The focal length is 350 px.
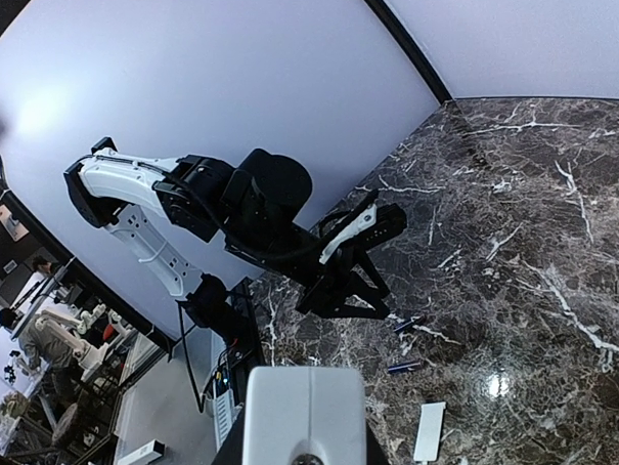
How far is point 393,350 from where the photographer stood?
0.40 meters

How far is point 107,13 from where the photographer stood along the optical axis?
615mm

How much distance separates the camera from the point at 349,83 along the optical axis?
81.1cm

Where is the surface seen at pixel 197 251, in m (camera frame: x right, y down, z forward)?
(-0.275, 0.047, 0.837)

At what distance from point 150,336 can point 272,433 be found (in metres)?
0.91

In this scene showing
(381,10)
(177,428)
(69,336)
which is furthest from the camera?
(69,336)

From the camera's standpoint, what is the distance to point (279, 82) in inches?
30.33

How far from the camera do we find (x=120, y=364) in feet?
3.83

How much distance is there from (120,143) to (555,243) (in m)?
0.84

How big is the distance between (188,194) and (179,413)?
1.615 ft

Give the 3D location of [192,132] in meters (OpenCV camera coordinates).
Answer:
(-0.266, -0.229, 0.751)

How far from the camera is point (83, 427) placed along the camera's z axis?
157.4cm

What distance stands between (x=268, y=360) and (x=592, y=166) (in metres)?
0.57

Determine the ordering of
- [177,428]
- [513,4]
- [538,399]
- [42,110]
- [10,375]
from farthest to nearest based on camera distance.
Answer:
[10,375]
[42,110]
[177,428]
[513,4]
[538,399]

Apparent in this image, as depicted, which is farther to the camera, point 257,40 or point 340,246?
point 257,40

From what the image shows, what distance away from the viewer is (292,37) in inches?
29.43

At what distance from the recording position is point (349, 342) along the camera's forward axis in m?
0.47

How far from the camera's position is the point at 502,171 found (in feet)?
1.60

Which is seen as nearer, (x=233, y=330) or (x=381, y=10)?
(x=233, y=330)

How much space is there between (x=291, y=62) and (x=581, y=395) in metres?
0.82

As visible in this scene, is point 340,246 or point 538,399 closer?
point 538,399

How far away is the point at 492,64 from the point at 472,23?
100 millimetres

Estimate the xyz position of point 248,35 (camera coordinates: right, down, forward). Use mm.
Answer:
(-140, -459, 721)
